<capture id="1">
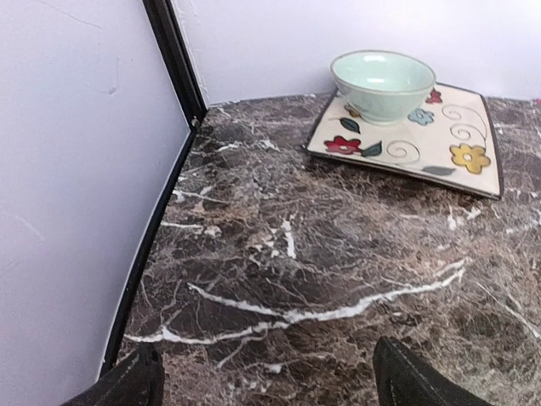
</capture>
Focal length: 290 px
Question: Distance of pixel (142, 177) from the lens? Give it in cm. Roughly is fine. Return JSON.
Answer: {"result_cm": 32}

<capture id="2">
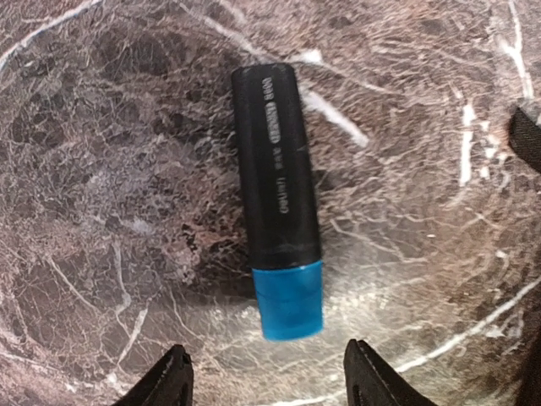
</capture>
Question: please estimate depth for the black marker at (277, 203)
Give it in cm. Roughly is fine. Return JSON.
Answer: {"result_cm": 10}

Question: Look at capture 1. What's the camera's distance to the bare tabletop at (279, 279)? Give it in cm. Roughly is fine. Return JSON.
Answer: {"result_cm": 22}

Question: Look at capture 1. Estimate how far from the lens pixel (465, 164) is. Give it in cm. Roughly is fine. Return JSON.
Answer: {"result_cm": 26}

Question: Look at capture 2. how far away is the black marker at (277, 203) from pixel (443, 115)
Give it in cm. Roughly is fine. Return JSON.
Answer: {"result_cm": 9}

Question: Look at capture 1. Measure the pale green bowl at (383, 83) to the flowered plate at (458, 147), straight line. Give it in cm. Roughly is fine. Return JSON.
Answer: {"result_cm": 12}

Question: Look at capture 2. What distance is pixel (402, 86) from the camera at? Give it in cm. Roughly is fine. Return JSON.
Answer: {"result_cm": 11}

